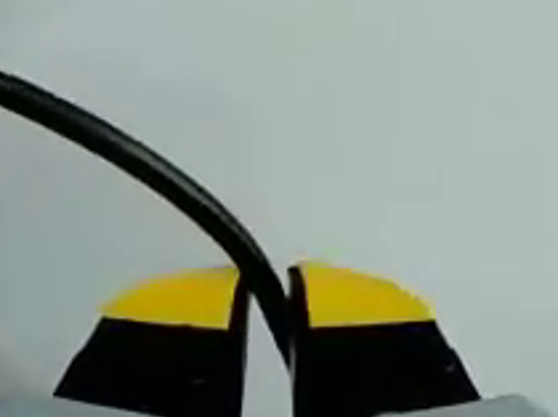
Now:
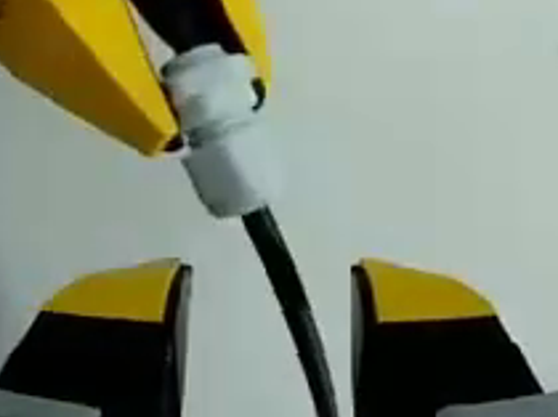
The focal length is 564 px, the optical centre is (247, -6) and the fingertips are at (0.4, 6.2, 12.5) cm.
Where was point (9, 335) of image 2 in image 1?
[50, 376]
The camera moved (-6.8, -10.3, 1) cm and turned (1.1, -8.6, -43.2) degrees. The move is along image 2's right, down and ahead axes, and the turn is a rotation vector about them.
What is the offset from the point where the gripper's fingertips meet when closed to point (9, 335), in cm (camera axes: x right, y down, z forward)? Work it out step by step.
In image 1: (50, 376)
Lens distortion: too large to triangulate
Depth by eye: about 24.4 cm
Right of the camera: about -12.9 cm
Down from the camera: about 18.5 cm
Offset = (right, down, depth) - fingertips = (-12.9, 18.5, 24.4) - (0.4, 6.2, 12.5) = (-13.3, 12.3, 11.9) cm
Between the fingers? no
